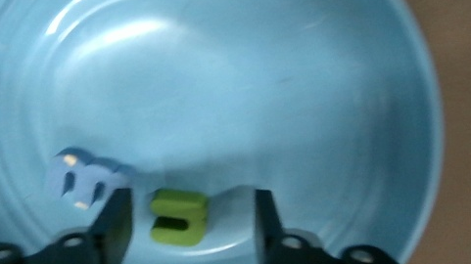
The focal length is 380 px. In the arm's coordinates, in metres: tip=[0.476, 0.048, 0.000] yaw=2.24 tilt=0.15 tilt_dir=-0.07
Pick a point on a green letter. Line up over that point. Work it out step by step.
Green letter: at (180, 216)
Spot straight below the gripper: (191, 222)
Error right in the picture ≈ -0.004 m
Error up in the picture ≈ 0.006 m
Picture right, in the arm's axes = (cos(yaw), sin(yaw)) = (cos(2.24), sin(2.24)) = (-0.620, 0.784)
Picture up, in the arm's axes = (-sin(yaw), cos(yaw)) = (-0.784, -0.620)
Move = error right × picture right + error up × picture up = -0.004 × (-0.620, 0.784) + 0.006 × (-0.784, -0.620) = (-0.002, -0.007) m
Target = tip + move = (0.476, 0.048) + (-0.002, -0.007) = (0.474, 0.041) m
Length of the move = √((-0.002)² + (-0.007)²) = 0.007 m
Already lined up (within 0.02 m)? 0.007 < 0.02, so yes
